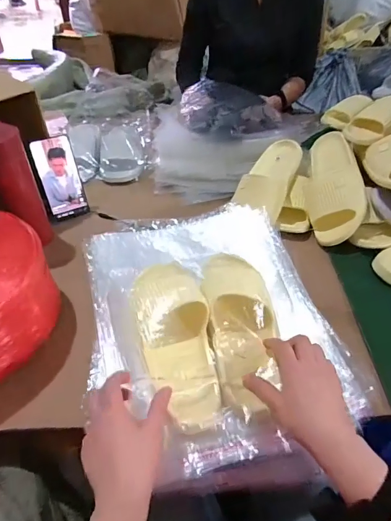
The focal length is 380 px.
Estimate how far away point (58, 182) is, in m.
0.742
